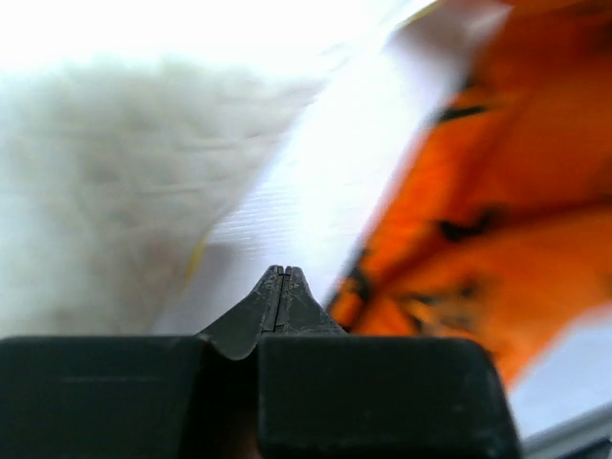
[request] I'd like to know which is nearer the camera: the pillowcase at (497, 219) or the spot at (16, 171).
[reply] the spot at (16, 171)
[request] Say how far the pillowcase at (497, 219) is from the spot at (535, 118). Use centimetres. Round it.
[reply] 6 cm
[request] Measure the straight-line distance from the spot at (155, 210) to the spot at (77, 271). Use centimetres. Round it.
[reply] 5 cm
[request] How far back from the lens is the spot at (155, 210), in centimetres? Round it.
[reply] 19 cm
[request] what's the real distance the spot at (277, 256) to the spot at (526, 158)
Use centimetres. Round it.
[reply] 15 cm
